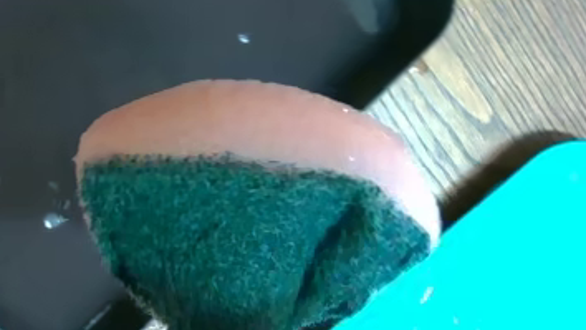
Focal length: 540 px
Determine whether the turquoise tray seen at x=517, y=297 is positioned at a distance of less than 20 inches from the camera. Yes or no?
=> Yes.
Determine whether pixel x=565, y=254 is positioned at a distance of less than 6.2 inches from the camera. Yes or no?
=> No.
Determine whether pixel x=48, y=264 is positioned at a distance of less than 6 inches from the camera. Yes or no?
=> No.
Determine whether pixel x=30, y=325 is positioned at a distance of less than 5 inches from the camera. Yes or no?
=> No.
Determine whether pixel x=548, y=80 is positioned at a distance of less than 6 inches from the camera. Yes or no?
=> No.
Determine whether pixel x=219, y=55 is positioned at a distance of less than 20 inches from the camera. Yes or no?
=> Yes.
